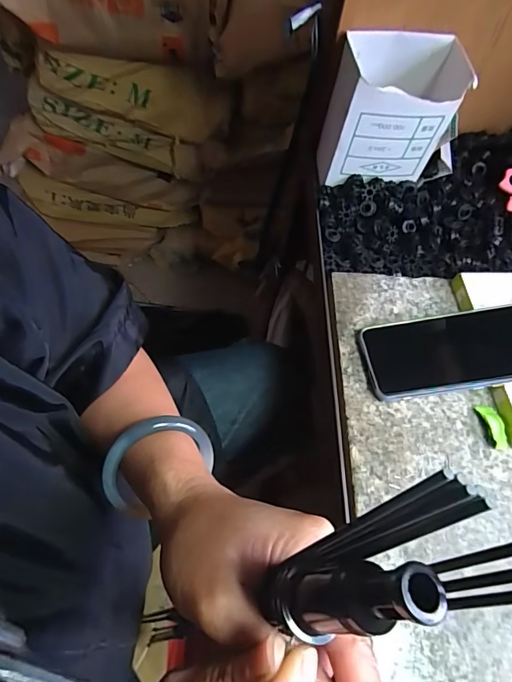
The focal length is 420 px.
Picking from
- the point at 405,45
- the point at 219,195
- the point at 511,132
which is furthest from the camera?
the point at 219,195

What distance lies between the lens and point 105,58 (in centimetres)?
87.0

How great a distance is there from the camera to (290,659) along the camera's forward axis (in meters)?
0.143

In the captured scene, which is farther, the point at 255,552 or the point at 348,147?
the point at 348,147

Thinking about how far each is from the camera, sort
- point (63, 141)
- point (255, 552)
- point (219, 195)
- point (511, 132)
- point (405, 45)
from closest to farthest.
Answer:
point (255, 552)
point (405, 45)
point (511, 132)
point (63, 141)
point (219, 195)

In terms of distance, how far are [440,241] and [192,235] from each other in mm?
977

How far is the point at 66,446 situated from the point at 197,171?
974 millimetres

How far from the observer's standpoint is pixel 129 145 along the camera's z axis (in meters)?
1.067

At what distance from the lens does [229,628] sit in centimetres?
16.4

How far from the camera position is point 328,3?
1.402 ft

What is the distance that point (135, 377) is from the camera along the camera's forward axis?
0.994 feet

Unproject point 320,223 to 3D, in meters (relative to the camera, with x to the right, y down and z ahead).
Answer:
(0.074, -0.145, 0.516)

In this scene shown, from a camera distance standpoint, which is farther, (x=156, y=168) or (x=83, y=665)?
(x=156, y=168)

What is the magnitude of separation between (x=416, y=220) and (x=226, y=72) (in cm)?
58.1

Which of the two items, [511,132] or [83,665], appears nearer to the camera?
[83,665]

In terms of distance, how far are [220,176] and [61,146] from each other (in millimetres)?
444

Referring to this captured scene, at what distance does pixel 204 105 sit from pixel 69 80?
311 mm

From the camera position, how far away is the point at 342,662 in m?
0.160

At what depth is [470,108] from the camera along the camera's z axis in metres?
0.560

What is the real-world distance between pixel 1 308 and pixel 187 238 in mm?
1202

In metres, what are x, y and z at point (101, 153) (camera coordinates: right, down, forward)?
(-0.432, -0.518, 1.110)

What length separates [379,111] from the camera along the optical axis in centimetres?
45.1

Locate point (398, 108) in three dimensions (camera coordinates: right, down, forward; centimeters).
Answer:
(14.7, -24.7, 45.1)
